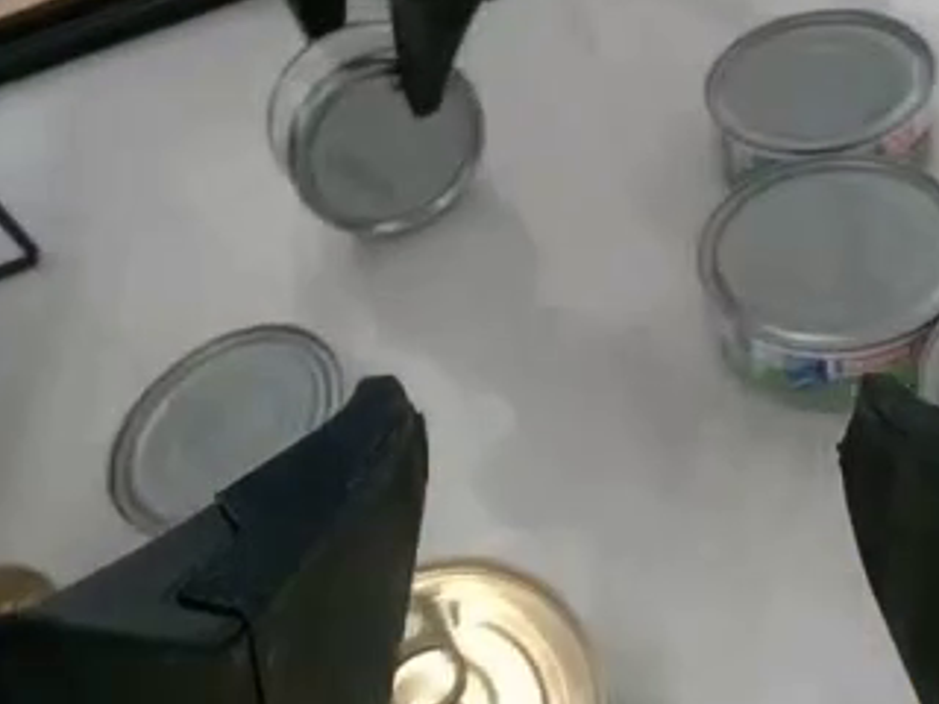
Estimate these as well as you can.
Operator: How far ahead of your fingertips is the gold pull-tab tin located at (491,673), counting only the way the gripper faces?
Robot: Roughly 3.3 in.
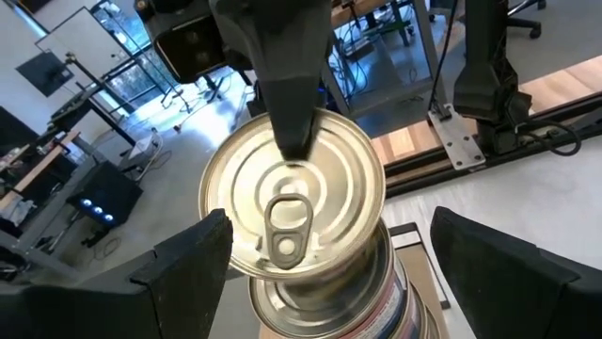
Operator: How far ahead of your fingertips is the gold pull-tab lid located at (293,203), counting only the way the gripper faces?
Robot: Roughly 1.1 in.
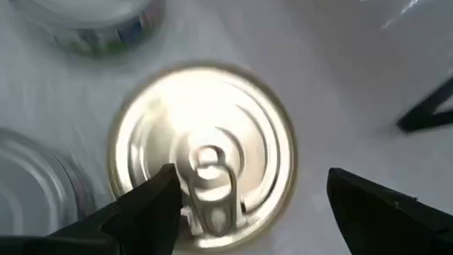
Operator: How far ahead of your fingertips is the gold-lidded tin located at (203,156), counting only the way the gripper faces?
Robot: Roughly 0.6 in.
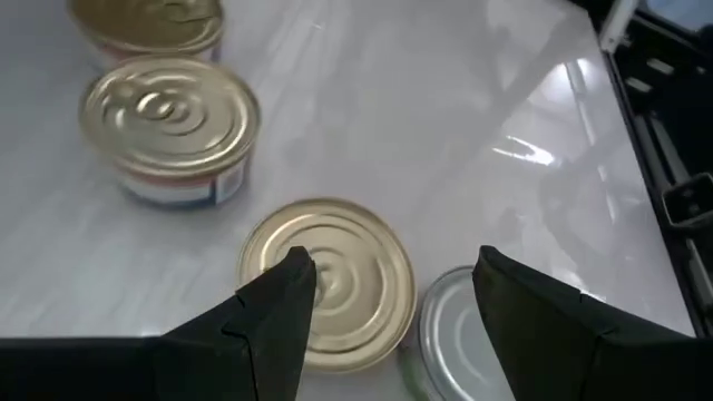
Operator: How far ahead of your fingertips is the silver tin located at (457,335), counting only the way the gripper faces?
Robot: Roughly 2.2 in.
